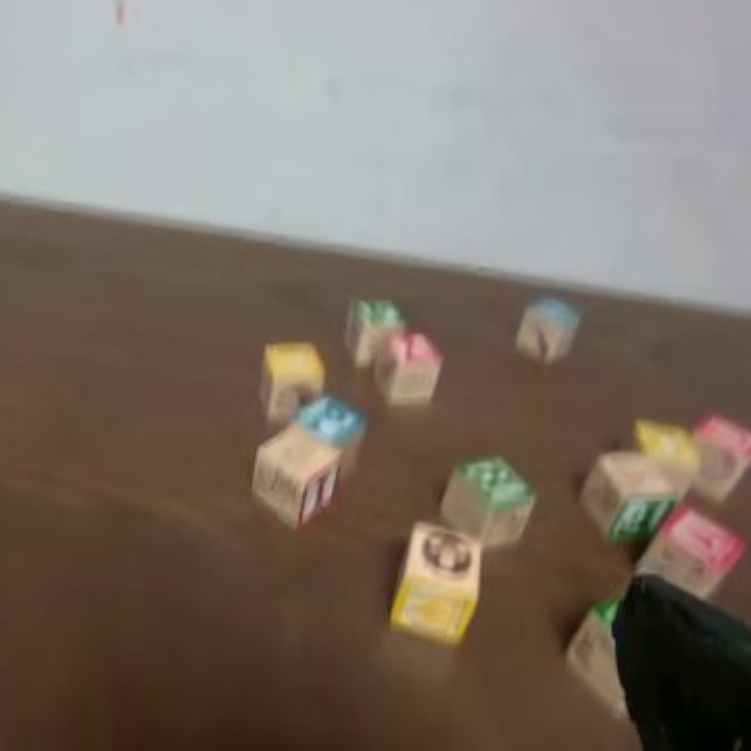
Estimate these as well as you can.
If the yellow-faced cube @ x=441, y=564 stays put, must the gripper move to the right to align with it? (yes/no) yes
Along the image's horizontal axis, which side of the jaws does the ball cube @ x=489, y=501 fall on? right
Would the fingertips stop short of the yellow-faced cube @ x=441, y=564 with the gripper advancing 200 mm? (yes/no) no
